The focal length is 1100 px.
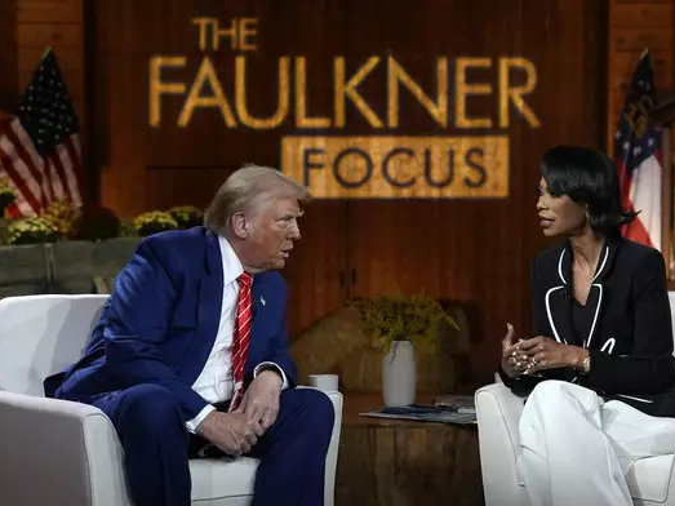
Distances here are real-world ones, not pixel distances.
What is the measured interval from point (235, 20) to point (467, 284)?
255 centimetres

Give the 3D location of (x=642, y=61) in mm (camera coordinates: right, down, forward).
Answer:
(2133, -1342, 7709)

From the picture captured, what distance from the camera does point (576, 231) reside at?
316 cm

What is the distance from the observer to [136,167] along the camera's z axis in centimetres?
805

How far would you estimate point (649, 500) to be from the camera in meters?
2.80

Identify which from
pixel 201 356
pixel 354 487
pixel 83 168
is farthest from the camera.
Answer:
pixel 83 168

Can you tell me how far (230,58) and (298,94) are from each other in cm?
56

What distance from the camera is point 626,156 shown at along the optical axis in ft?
25.1

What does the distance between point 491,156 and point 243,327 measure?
534 cm

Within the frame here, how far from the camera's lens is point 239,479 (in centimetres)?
275

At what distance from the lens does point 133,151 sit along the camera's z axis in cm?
804

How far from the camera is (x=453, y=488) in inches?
141

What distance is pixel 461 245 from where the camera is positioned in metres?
8.05

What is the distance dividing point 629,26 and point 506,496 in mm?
5595

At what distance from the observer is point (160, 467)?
8.50 ft

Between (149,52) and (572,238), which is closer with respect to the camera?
(572,238)

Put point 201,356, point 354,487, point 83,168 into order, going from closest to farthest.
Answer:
point 201,356
point 354,487
point 83,168

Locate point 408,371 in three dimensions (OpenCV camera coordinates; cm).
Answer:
(26, 43, 405)

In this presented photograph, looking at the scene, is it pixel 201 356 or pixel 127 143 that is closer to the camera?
pixel 201 356

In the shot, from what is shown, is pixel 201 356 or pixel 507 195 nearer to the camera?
pixel 201 356

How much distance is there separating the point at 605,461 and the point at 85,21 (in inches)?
245

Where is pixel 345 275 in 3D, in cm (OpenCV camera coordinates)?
(6, 16, 804)

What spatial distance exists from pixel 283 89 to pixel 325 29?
535 millimetres
